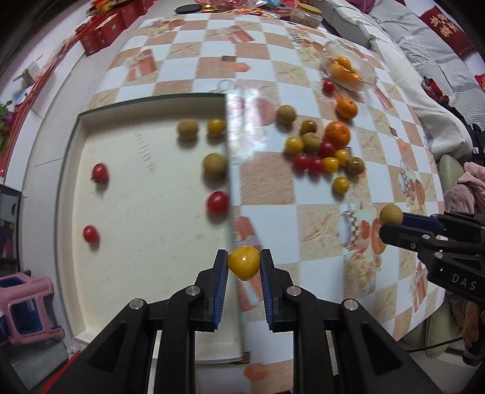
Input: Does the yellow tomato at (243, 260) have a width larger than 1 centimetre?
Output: yes
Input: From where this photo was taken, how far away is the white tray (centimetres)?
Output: 17.8
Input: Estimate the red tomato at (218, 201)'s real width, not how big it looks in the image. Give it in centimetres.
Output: 2.2
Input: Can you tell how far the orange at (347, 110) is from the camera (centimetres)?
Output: 22.9
